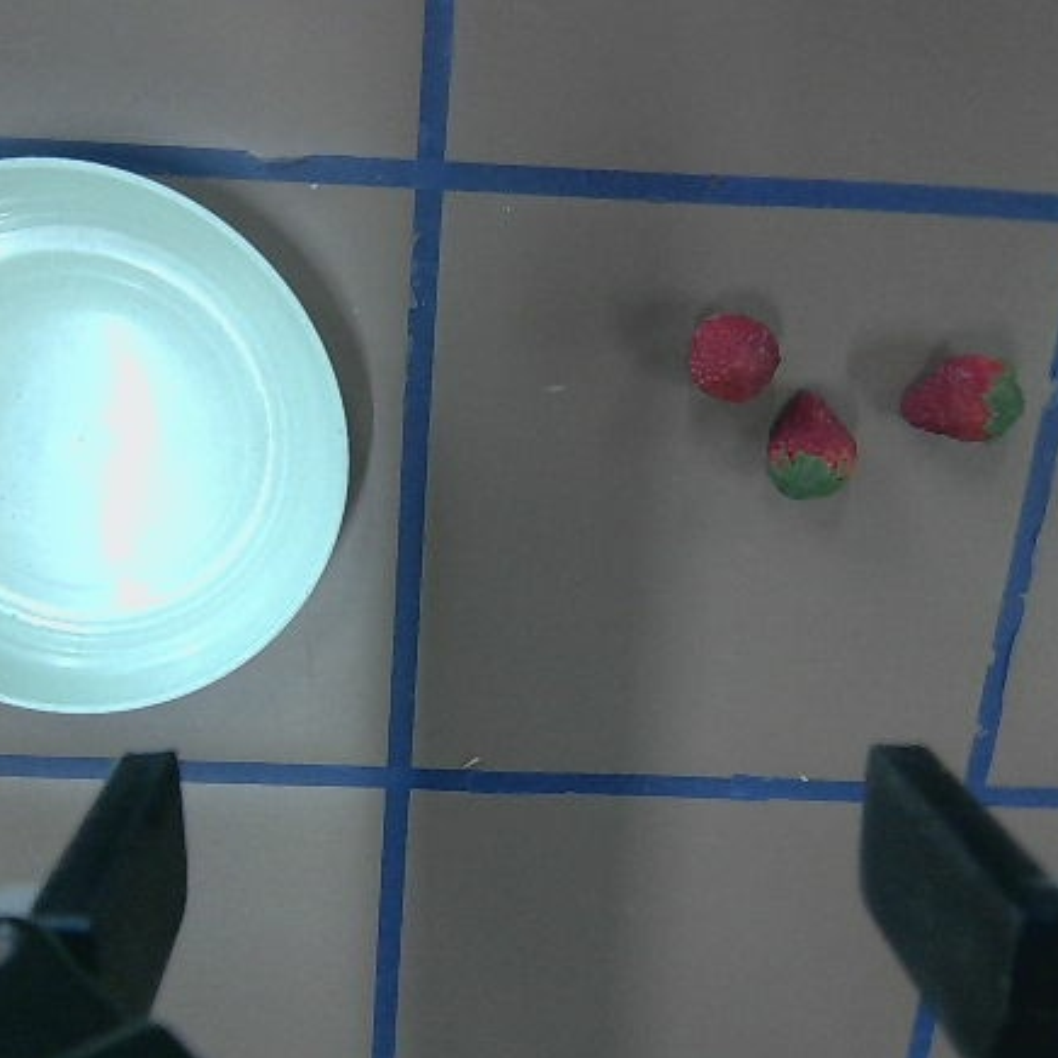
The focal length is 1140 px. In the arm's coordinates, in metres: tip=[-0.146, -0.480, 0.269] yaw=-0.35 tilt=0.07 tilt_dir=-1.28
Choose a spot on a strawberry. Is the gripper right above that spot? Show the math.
Strawberry: pixel (967, 401)
Going straight down, the gripper lands at: (455, 413)
Offset right in the image ≈ 0.177 m
Offset up in the image ≈ 0.005 m
Image right, in the arm's axes = (cos(yaw), sin(yaw)) = (cos(-0.35), sin(-0.35)) = (0.939, -0.343)
Image up, in the arm's axes = (-sin(yaw), cos(yaw)) = (0.343, 0.939)
Move = offset right * image right + offset up * image up = 0.177 * (0.939, -0.343) + 0.005 * (0.343, 0.939) = (0.168, -0.056) m
New position = tip + move = (-0.146, -0.480) + (0.168, -0.056) = (0.022, -0.536) m
Distance to move = sqrt(0.168^2 + (-0.056)^2) = 0.177 m
Lined up (within 0.02 m)? 0.177 >= 0.02, so no
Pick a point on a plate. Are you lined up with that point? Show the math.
Plate: pixel (61, 413)
Going straight down, the gripper lands at: (455, 413)
Offset right in the image ≈ -0.141 m
Offset up in the image ≈ 0.004 m
Image right, in the arm's axes = (cos(yaw), sin(yaw)) = (cos(-0.35), sin(-0.35)) = (0.939, -0.343)
Image up, in the arm's axes = (-sin(yaw), cos(yaw)) = (0.343, 0.939)
Move = offset right * image right + offset up * image up = -0.141 * (0.939, -0.343) + 0.004 * (0.343, 0.939) = (-0.131, 0.052) m
New position = tip + move = (-0.146, -0.480) + (-0.131, 0.052) = (-0.277, -0.428) m
Distance to move = sqrt((-0.131)^2 + 0.052^2) = 0.141 m
Lined up (within 0.02 m)? 0.141 >= 0.02, so no
